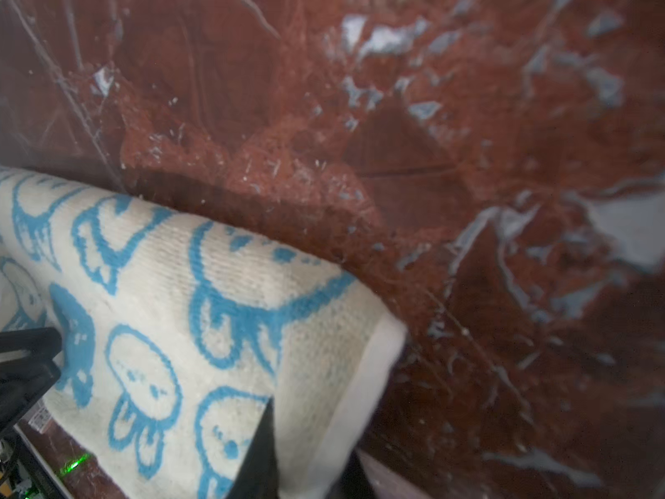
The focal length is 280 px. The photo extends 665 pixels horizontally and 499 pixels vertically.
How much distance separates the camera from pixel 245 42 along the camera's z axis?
80 millimetres

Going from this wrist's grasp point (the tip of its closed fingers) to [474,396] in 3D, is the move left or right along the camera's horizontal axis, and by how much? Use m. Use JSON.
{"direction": "right", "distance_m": 0.049}

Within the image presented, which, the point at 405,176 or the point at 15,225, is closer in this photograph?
the point at 405,176

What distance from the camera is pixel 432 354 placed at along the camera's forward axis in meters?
0.079

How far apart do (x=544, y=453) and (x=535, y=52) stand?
0.270 feet

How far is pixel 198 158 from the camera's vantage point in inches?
3.77

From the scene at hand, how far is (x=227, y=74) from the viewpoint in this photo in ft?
0.277

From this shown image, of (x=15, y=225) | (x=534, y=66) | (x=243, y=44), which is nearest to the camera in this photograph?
(x=534, y=66)

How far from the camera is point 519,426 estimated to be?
0.074 m

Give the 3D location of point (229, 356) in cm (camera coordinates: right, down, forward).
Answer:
(-3.2, 3.0, 8.2)

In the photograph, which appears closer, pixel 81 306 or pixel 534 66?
pixel 534 66

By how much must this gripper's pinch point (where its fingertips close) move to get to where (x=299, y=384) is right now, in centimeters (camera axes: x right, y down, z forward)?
(0.5, -2.2, -2.8)

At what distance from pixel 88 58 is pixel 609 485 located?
0.210 meters

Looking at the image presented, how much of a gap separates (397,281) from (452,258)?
1.4 cm

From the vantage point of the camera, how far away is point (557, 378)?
0.227 ft

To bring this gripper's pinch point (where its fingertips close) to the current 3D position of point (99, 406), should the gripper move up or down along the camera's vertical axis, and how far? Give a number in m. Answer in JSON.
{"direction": "down", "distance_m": 0.023}

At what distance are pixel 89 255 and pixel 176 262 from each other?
4.5 cm

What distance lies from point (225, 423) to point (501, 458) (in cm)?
8.1

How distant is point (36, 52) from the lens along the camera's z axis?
121mm

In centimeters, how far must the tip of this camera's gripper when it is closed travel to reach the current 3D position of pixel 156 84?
12.0

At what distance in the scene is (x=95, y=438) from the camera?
128 mm

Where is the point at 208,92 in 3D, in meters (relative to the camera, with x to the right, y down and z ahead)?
(-0.041, -0.048, 0.088)

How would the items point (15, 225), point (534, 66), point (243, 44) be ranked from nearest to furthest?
point (534, 66) → point (243, 44) → point (15, 225)

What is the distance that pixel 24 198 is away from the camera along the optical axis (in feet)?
0.356

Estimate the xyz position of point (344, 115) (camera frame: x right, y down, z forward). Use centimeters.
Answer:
(0.2, -3.3, 7.4)

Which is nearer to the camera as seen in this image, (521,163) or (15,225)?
(521,163)
